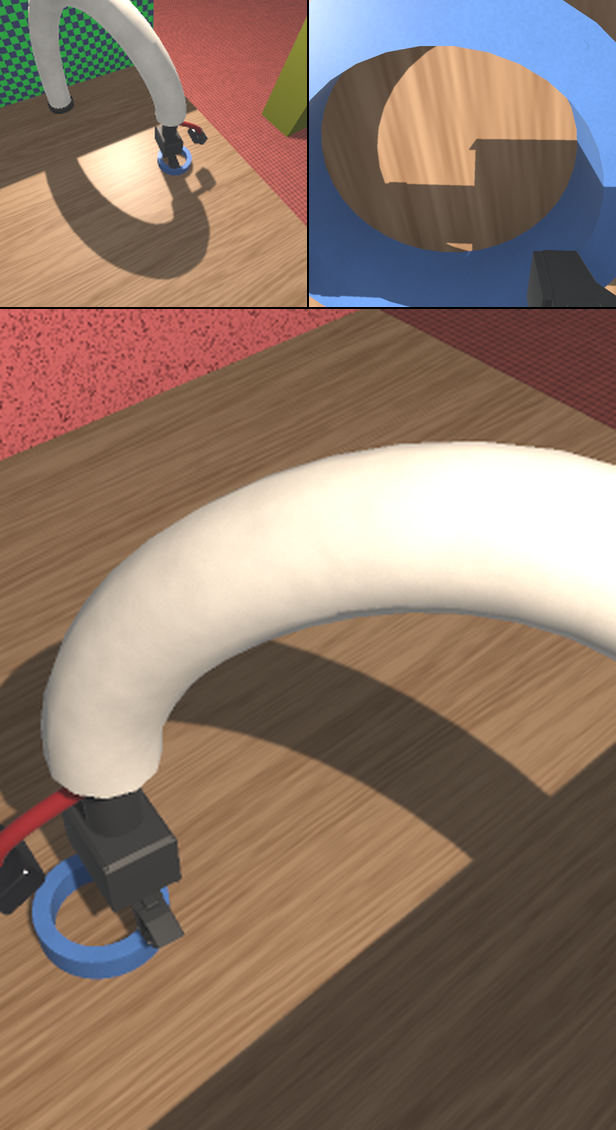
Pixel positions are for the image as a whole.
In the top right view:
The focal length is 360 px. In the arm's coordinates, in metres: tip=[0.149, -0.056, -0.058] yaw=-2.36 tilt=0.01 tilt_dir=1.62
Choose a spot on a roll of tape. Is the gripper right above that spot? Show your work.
Roll of tape: at (389, 269)
Spot straight below the gripper: (421, 212)
Error right in the picture: about -0.008 m
Error up in the picture: about -0.013 m
Picture right, in the arm's axes = (cos(yaw), sin(yaw)) = (cos(-2.36), sin(-2.36)) = (-0.710, -0.704)
Picture up, in the arm's axes = (-sin(yaw), cos(yaw)) = (0.704, -0.710)
Move = error right * picture right + error up * picture up = -0.008 * (-0.710, -0.704) + (-0.013) * (0.704, -0.710) = (-0.003, 0.015) m
Goal = tip + move = (0.149, -0.056) + (-0.003, 0.015) = (0.146, -0.041) m
Length of the move = sqrt((-0.003)^2 + 0.015^2) = 0.015 m
Lined up (within 0.02 m)? 0.015 < 0.02, so yes
